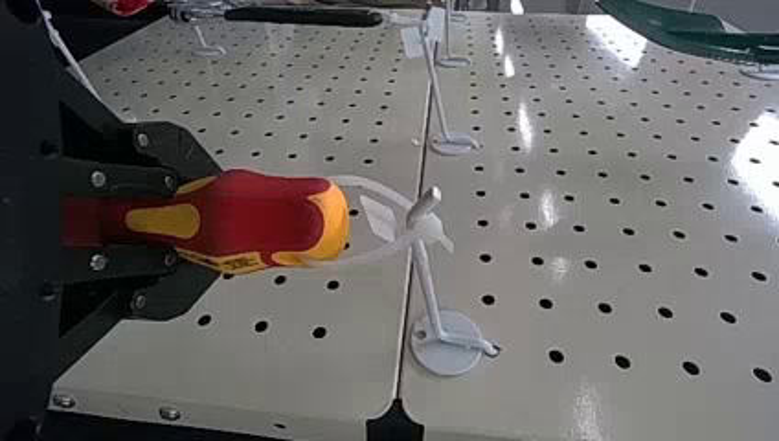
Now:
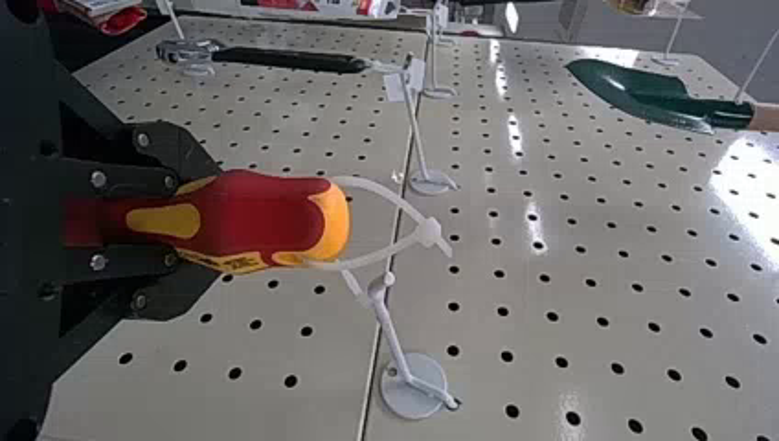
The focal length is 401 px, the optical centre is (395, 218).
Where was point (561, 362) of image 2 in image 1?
[604, 308]
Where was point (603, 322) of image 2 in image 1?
[645, 269]
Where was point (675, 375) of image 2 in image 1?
[728, 318]
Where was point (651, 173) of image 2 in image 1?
[682, 128]
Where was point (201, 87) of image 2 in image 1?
[212, 65]
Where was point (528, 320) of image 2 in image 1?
[565, 269]
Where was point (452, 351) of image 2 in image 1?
[488, 300]
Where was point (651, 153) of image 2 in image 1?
[680, 109]
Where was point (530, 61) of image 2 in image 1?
[545, 31]
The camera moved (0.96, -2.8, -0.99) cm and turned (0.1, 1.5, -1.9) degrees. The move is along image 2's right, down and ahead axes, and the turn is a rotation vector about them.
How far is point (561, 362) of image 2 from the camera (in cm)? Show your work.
In image 1: (604, 308)
Lens distortion: small
Corrected for the turn = (604, 308) rotated by (-0.1, -1.5, 1.9) degrees = (588, 314)
Shift in y = 314 - 362 = -48 px
Pixels from centre = 314 - 218 = 96 px
Depth = (focal length · move down - pixels from centre · move ahead) / shift = (401 · (-2.8) - 96 · (-0.99)) / (-48) = (-1122.8 - (-95.04)) / (-48) = -1027.76 / (-48) = 21.4 cm
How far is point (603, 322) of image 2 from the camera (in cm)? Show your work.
In image 1: (645, 269)
Lens distortion: small
Corrected for the turn = (645, 269) rotated by (-0.1, -1.5, 1.9) degrees = (629, 277)
Shift in y = 277 - 322 = -45 px
Pixels from centre = 277 - 218 = 59 px
Depth = (focal length · move down - pixels from centre · move ahead) / shift = (401 · (-2.8) - 59 · (-0.99)) / (-45) = (-1122.8 - (-58.41)) / (-45) = -1064.39 / (-45) = 23.7 cm
